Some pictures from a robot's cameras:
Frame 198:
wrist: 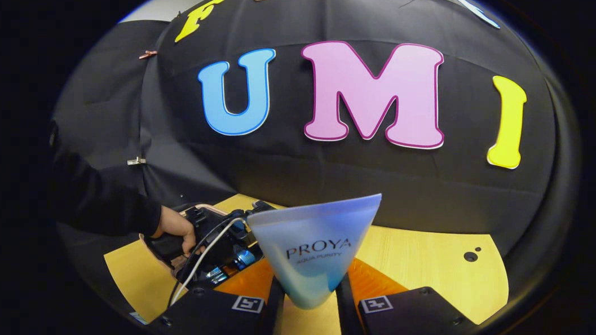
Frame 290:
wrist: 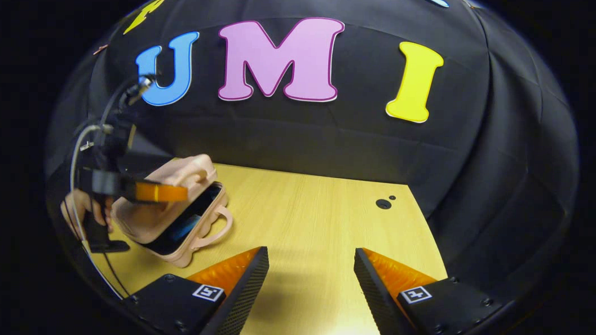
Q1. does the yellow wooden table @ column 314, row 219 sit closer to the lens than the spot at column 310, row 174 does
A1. Yes

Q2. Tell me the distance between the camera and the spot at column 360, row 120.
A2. 19.9 inches

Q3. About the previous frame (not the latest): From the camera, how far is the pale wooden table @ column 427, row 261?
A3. 13.3 inches

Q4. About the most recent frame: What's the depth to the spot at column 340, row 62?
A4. 15.8 inches

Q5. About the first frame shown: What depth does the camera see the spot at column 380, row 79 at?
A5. 13.8 inches

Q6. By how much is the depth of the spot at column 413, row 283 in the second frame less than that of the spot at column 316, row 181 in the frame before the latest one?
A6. 19.7 inches

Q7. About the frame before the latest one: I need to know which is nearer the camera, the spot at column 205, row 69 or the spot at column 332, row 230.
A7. The spot at column 332, row 230

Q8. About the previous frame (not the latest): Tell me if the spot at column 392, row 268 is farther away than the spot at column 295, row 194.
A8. No

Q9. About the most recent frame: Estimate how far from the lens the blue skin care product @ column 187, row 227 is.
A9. 16.7 inches

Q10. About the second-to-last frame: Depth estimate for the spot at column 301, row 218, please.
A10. 2.8 inches

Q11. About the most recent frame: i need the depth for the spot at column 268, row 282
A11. 12.1 inches

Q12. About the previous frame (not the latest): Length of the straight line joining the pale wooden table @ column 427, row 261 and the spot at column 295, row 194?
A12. 20.0 inches

